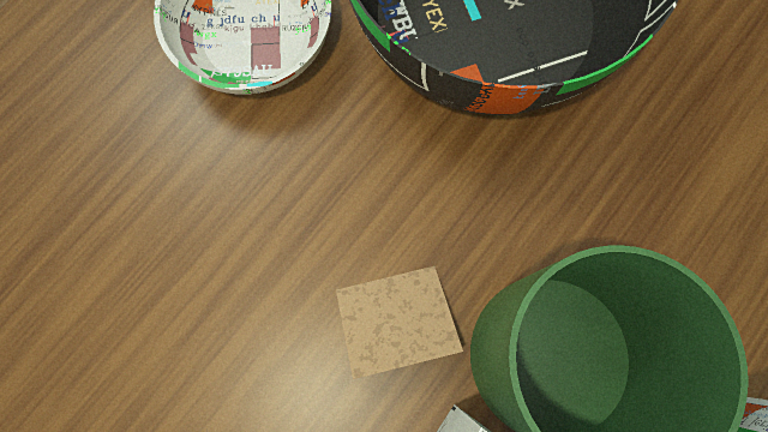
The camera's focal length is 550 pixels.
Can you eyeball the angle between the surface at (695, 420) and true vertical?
around 0 degrees
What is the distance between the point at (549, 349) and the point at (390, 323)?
around 8.4 cm
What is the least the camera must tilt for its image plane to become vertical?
around 77 degrees
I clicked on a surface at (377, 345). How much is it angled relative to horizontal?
around 26 degrees
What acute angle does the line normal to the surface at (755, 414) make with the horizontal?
around 0 degrees
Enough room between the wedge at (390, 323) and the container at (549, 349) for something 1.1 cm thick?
no
